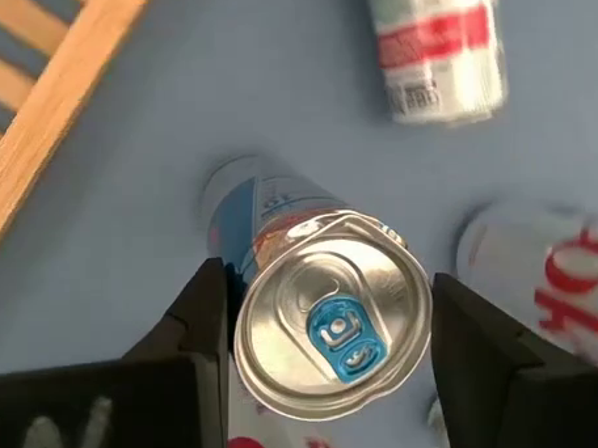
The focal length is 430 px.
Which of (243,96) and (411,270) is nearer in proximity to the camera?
(411,270)

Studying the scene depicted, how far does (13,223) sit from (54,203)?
0.060ft

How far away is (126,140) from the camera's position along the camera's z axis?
0.636 ft

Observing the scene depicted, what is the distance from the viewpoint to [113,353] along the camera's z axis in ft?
0.70

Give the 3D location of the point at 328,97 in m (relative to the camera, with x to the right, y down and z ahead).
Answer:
(0.015, -0.065, 0.221)

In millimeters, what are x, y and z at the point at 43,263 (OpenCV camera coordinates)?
(-116, 18, 194)

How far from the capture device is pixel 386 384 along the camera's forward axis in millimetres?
107

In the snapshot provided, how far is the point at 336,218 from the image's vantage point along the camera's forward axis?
99 mm

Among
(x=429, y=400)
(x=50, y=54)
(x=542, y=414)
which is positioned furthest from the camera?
(x=429, y=400)

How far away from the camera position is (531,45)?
0.26 metres

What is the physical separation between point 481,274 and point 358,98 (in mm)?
120

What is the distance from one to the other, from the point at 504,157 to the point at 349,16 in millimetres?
133

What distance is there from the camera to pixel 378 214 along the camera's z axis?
0.25 m

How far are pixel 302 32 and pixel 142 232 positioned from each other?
124 mm

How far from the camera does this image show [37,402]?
0.136ft

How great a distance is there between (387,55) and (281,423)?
0.17 metres

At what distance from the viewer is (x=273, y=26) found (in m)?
0.20

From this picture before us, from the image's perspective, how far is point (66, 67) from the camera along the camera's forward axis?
0.549ft

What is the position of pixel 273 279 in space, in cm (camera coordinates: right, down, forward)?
(-0.6, 1.3, 9.8)

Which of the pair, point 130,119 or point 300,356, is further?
point 130,119

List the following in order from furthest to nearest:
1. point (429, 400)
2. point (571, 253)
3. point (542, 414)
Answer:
point (429, 400), point (571, 253), point (542, 414)

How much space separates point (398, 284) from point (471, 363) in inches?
1.04
